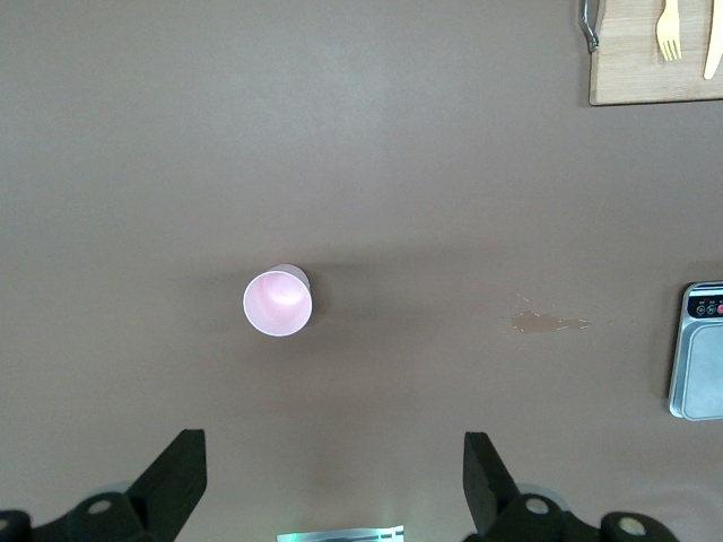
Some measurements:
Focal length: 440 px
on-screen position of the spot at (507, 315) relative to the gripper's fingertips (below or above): Above.
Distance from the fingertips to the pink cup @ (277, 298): 409 mm.
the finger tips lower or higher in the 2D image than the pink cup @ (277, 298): Lower.
